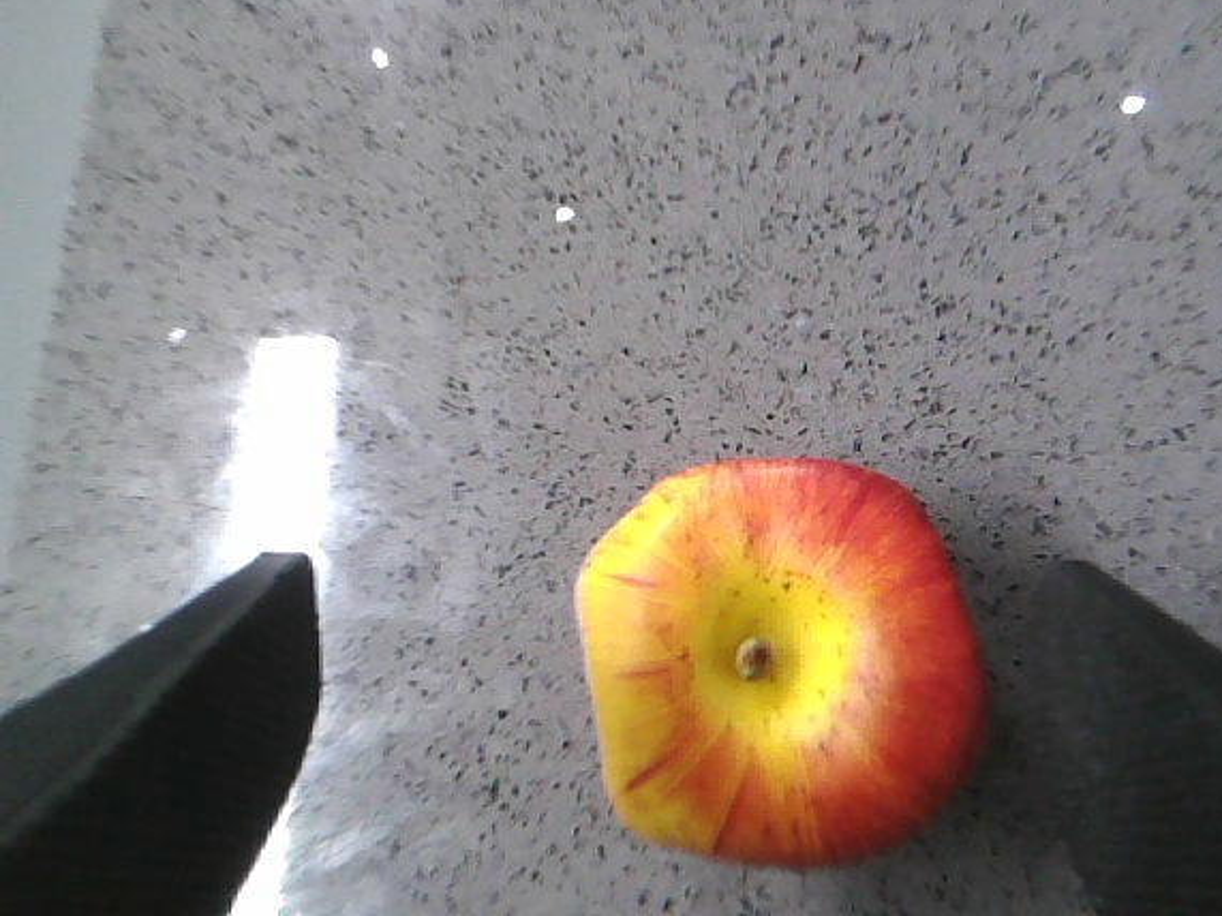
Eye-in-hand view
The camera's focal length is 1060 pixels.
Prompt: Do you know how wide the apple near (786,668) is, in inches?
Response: I'd put it at 2.3 inches.

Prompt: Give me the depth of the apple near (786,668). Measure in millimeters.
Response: About 160 millimeters from the camera.

